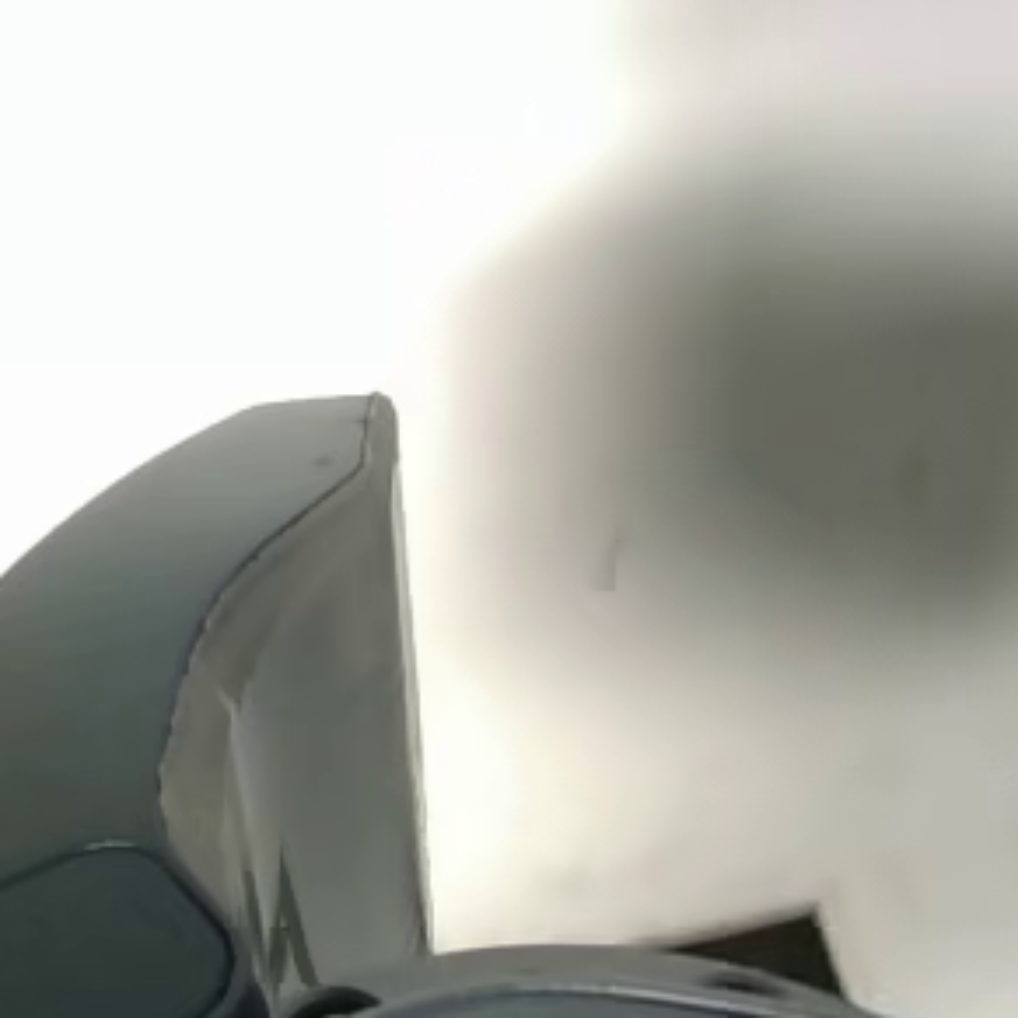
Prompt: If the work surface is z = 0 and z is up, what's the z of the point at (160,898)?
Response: About 19.7 cm.

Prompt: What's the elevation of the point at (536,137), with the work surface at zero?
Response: About 0.0 cm.

